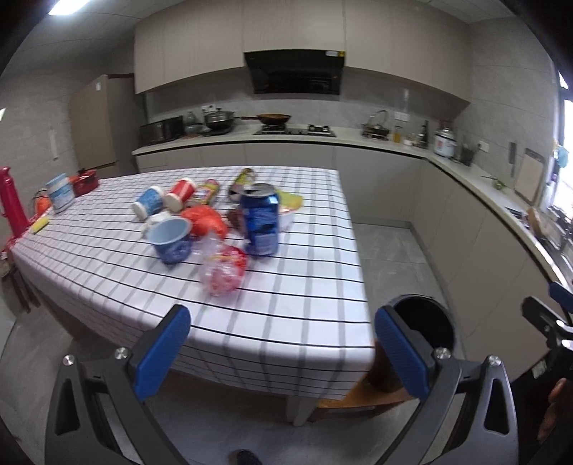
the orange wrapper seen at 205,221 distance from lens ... 384 mm.
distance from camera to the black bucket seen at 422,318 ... 527 mm.
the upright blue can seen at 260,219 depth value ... 316 mm.
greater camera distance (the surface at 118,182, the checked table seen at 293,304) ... The surface at 118,182.
